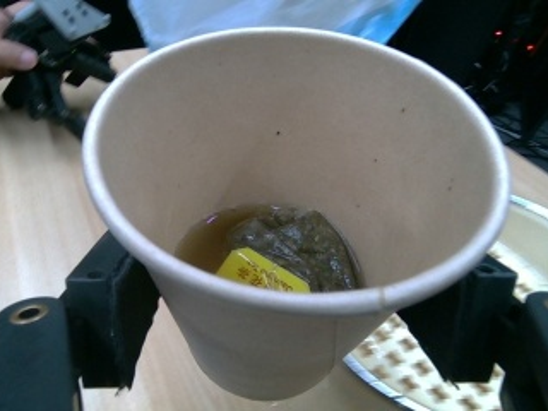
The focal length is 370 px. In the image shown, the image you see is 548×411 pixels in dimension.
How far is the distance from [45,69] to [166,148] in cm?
34.7

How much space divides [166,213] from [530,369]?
8.4 cm

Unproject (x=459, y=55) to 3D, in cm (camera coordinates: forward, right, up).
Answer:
(165.0, 78.5, 63.8)

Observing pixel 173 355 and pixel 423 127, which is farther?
pixel 173 355

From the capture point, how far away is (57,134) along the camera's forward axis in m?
0.39

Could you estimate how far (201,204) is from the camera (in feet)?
0.41

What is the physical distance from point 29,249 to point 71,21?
0.21 meters

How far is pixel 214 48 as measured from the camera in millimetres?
86

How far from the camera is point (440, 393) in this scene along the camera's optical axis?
0.536ft

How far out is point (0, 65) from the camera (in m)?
0.33

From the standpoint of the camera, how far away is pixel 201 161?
107 millimetres

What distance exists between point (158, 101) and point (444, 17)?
1.88 m

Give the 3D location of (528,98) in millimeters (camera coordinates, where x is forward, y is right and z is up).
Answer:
(1863, 1196, 507)

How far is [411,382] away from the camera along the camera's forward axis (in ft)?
0.54

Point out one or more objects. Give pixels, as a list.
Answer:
- wet tea bag (295, 245)

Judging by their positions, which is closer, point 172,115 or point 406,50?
point 172,115

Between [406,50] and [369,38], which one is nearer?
[369,38]

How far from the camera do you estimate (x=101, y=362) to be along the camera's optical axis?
0.07m
